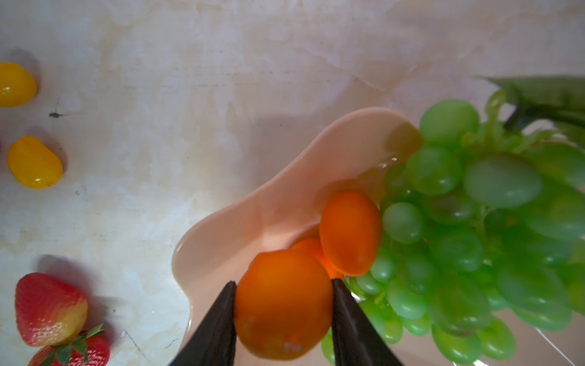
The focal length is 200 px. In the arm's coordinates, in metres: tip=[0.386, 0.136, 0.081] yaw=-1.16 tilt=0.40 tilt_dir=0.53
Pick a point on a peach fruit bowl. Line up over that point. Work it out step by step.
Peach fruit bowl: pixel (218, 261)
Going straight down, the gripper lands at: (286, 294)
Error right in the picture ≈ -0.042 m
Error up in the picture ≈ 0.002 m
Picture right, in the arm's axes = (cos(yaw), sin(yaw)) = (cos(-1.16), sin(-1.16)) = (0.399, -0.917)
Picture up, in the arm's axes = (-sin(yaw), cos(yaw)) = (0.917, 0.399)
Move = error right · picture right + error up · picture up = -0.042 · (0.399, -0.917) + 0.002 · (0.917, 0.399) = (-0.015, 0.039) m
New position = tip + move = (0.386, 0.136) + (-0.015, 0.039) = (0.371, 0.175) m
Length of the move = √((-0.015)² + 0.039²) = 0.042 m
Lined up before moving (within 0.02 m)? 0.042 ≥ 0.02, so no
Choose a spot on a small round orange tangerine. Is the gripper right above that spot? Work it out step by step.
Small round orange tangerine: pixel (283, 304)
Going straight down, the gripper lands at: (286, 294)
Error right in the picture ≈ 0.000 m
Error up in the picture ≈ 0.009 m (measured parallel to the ground, though from here the point appears below the landing spot)
Picture right, in the arm's axes = (cos(yaw), sin(yaw)) = (cos(-1.16), sin(-1.16)) = (0.399, -0.917)
Picture up, in the arm's axes = (-sin(yaw), cos(yaw)) = (0.917, 0.399)
Move = error right · picture right + error up · picture up = 0.000 · (0.399, -0.917) + 0.009 · (0.917, 0.399) = (0.008, 0.004) m
New position = tip + move = (0.386, 0.136) + (0.008, 0.004) = (0.394, 0.140) m
Length of the move = √(0.008² + 0.004²) = 0.009 m
Lined up (within 0.02 m)? 0.009 < 0.02, so yes
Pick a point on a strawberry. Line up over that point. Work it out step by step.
Strawberry: pixel (49, 303)
Going straight down, the gripper lands at: (286, 294)
Error right in the picture ≈ -0.183 m
Error up in the picture ≈ -0.046 m
Picture right, in the arm's axes = (cos(yaw), sin(yaw)) = (cos(-1.16), sin(-1.16)) = (0.399, -0.917)
Picture up, in the arm's axes = (-sin(yaw), cos(yaw)) = (0.917, 0.399)
Move = error right · picture right + error up · picture up = -0.183 · (0.399, -0.917) + (-0.046) · (0.917, 0.399) = (-0.115, 0.149) m
New position = tip + move = (0.386, 0.136) + (-0.115, 0.149) = (0.271, 0.285) m
Length of the move = √((-0.115)² + 0.149²) = 0.188 m
Lined up before moving (within 0.02 m)? 0.188 ≥ 0.02, so no
